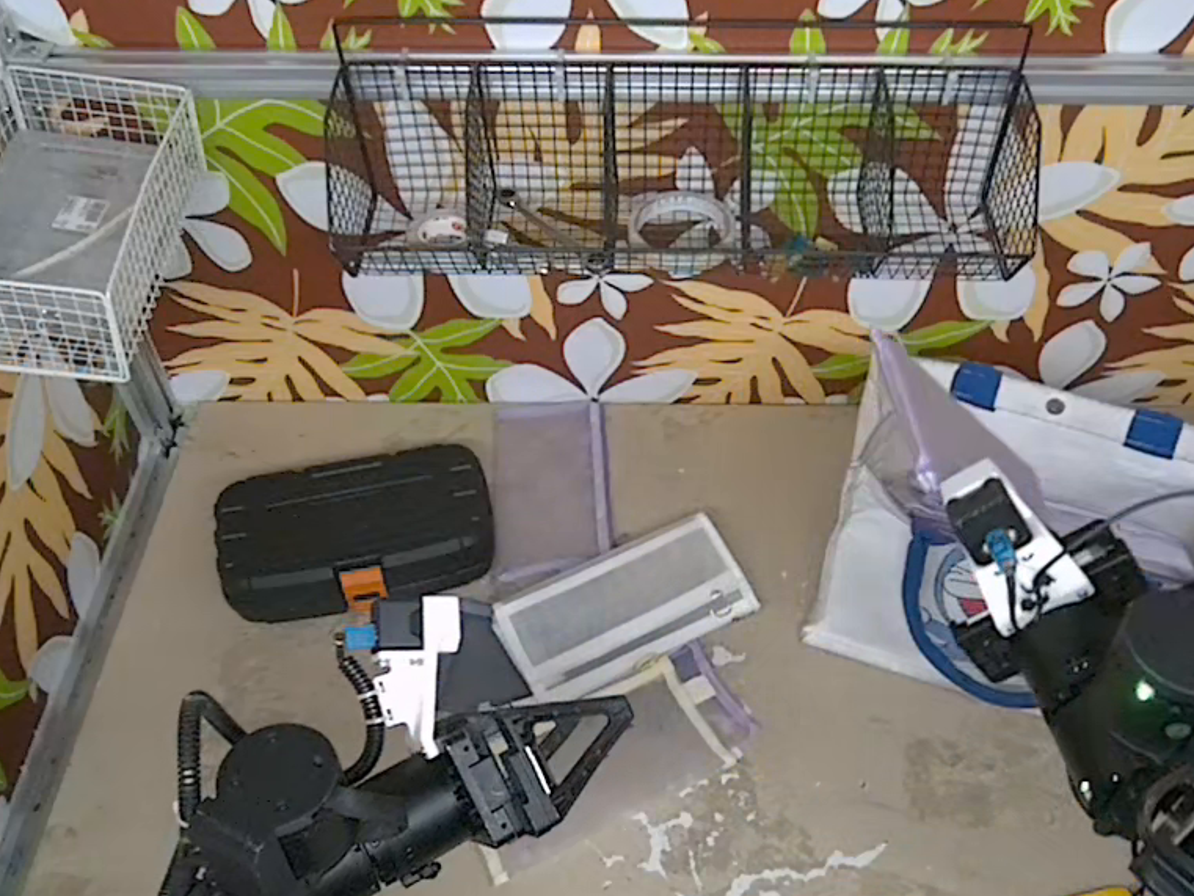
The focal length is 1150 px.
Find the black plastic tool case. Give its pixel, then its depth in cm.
(366, 532), 107.1 cm
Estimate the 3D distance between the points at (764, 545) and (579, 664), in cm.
22.0
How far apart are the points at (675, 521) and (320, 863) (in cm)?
58.2
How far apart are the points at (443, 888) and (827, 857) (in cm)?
30.8
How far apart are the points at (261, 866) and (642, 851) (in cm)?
45.3
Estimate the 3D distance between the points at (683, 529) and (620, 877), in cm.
32.5
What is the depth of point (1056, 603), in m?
0.597
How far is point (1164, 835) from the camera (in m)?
0.530
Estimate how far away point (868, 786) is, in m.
0.968
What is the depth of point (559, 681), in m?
0.996
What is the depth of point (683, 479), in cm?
118.0
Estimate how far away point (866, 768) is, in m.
0.973
